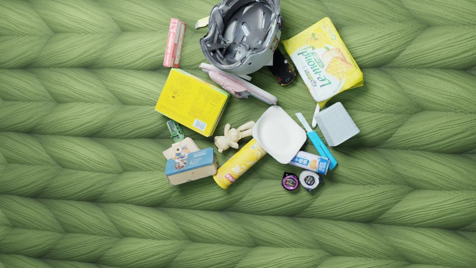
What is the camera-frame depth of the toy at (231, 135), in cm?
114.2
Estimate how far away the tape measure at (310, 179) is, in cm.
112.8
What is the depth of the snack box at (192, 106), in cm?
114.2
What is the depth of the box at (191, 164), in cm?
115.1
